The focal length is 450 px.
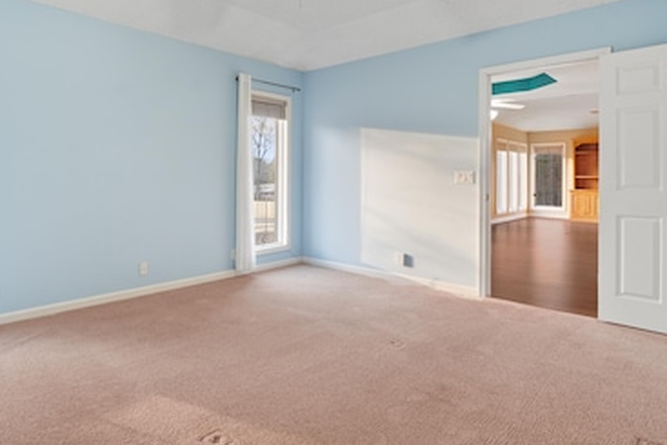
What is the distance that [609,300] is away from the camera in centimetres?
402

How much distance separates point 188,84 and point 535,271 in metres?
4.66

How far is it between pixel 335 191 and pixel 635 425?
3.76 meters

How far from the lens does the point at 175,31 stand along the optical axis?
13.5 feet

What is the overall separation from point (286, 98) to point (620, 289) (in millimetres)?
3850

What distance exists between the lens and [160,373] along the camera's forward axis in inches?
104

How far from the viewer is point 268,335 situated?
11.1ft

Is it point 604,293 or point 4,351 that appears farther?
point 604,293

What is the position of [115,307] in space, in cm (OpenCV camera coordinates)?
(-192, 73, 378)

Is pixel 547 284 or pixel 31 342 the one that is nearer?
pixel 31 342

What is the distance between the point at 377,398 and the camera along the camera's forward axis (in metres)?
2.57

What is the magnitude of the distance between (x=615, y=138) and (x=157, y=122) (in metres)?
3.88

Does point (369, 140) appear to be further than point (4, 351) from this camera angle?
Yes

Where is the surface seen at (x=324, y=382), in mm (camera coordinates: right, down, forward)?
(-89, 883, 2709)

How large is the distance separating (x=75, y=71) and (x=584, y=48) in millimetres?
4286

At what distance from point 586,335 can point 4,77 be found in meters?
4.76

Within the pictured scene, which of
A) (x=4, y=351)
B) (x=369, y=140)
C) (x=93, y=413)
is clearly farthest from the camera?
(x=369, y=140)

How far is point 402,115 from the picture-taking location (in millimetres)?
5077

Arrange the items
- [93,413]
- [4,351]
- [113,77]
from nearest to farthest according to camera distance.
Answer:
[93,413]
[4,351]
[113,77]

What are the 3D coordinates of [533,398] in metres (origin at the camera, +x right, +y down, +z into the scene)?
(0.99, 0.89, 2.70)

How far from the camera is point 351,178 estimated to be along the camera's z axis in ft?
18.3

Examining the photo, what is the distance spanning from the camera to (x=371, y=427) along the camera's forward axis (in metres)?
2.28

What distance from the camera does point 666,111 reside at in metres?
3.64
